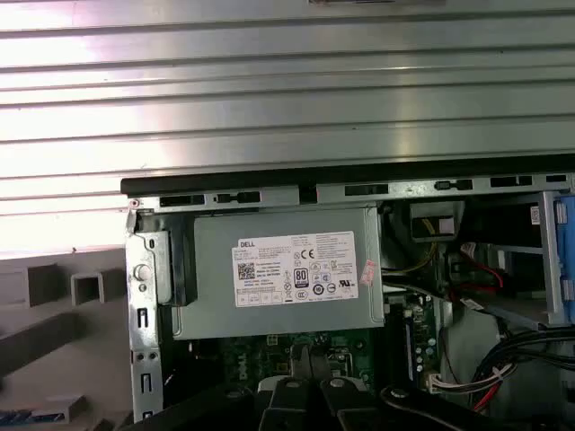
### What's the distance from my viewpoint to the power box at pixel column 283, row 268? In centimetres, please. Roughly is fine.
22 cm.

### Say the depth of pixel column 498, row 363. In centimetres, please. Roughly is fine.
32 cm.

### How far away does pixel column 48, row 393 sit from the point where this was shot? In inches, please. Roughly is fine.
14 in.

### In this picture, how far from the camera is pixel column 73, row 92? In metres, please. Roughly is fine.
0.38 m.

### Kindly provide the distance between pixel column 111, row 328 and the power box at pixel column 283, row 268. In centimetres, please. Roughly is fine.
25 cm.

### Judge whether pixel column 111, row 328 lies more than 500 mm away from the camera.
No.

